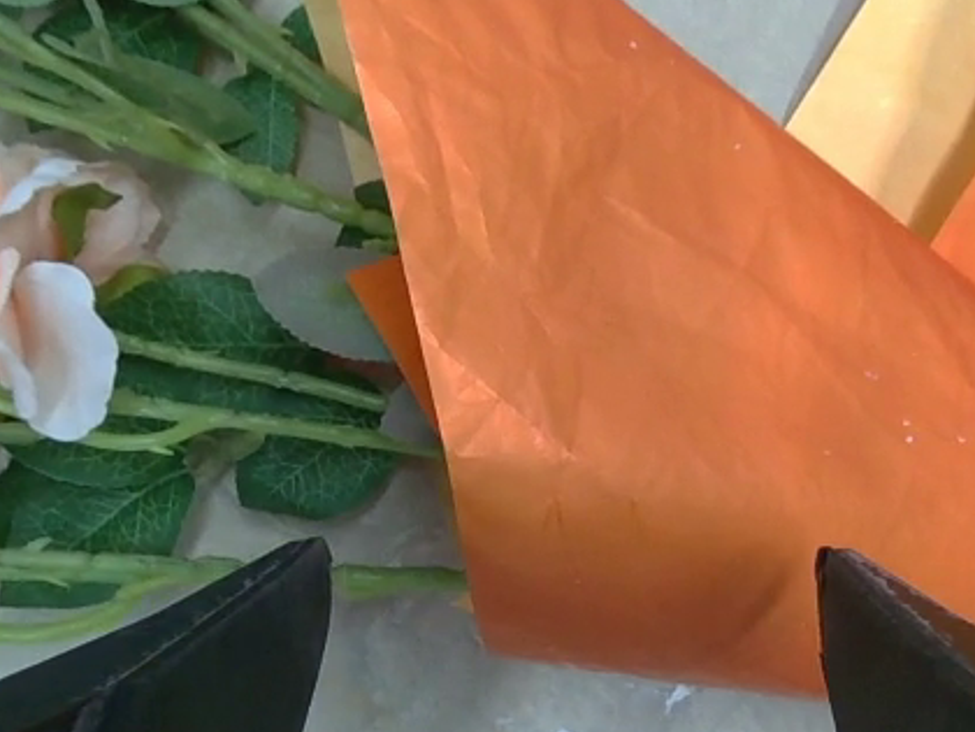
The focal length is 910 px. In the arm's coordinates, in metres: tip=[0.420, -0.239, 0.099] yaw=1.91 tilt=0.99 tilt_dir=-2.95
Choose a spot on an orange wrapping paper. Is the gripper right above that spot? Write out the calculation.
Orange wrapping paper: pixel (706, 372)
Where the gripper would land: (569, 565)
Gap right in the picture ~ 0.024 m
Gap up in the picture ~ 0.033 m
Picture right, in the arm's axes = (cos(yaw), sin(yaw)) = (cos(1.91), sin(1.91)) = (-0.333, 0.943)
Picture up, in the arm's axes = (-sin(yaw), cos(yaw)) = (-0.943, -0.333)
Move = gap right * picture right + gap up * picture up = 0.024 * (-0.333, 0.943) + 0.033 * (-0.943, -0.333) = (-0.039, 0.012) m
Target = tip + move = (0.420, -0.239) + (-0.039, 0.012) = (0.381, -0.227) m
Length of the move = sqrt((-0.039)**2 + 0.012**2) = 0.041 m
Lined up (within 0.02 m)? 0.041 >= 0.02, so no
